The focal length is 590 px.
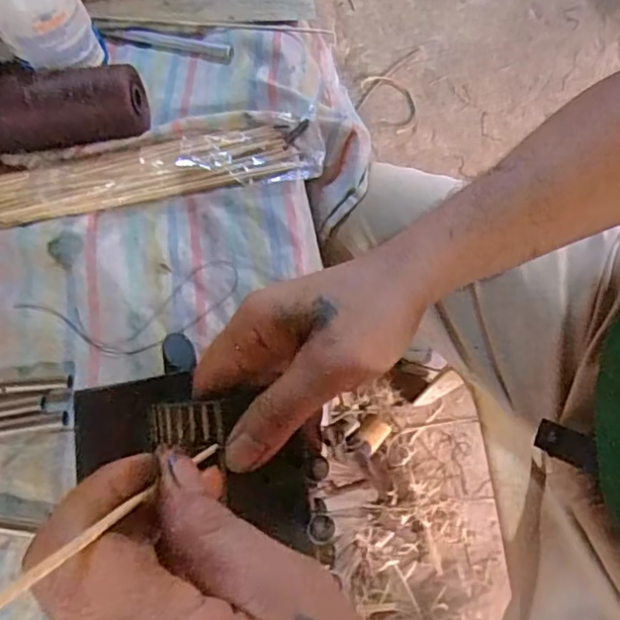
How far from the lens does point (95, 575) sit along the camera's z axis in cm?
16.9

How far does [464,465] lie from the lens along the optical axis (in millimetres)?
946

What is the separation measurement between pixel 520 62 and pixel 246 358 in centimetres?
98.9

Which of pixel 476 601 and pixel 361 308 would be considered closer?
pixel 361 308

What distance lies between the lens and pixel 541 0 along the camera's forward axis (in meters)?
1.03

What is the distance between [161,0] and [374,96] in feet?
1.71

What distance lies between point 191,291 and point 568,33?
0.95m

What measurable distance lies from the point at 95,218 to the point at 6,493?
216 mm

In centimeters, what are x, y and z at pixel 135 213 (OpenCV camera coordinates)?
(-14.6, -8.9, 52.2)

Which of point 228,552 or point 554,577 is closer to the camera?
point 228,552

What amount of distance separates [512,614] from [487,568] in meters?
0.42

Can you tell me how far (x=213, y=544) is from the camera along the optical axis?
20.4cm

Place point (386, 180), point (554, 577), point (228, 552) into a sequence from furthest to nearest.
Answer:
point (386, 180)
point (554, 577)
point (228, 552)

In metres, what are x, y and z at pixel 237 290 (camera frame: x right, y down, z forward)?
(-0.055, -0.021, 0.494)

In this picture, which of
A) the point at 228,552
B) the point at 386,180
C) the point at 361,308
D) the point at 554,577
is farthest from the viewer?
the point at 386,180

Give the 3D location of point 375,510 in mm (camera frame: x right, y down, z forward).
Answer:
(105, 286, 919)

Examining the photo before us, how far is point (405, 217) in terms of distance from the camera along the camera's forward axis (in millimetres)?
547

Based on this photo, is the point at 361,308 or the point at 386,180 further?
the point at 386,180

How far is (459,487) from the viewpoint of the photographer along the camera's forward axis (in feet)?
3.06

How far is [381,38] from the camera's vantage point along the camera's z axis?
1.03m

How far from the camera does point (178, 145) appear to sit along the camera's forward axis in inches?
20.66

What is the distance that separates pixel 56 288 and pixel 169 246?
9.1 centimetres

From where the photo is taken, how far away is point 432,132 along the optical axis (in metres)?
1.02
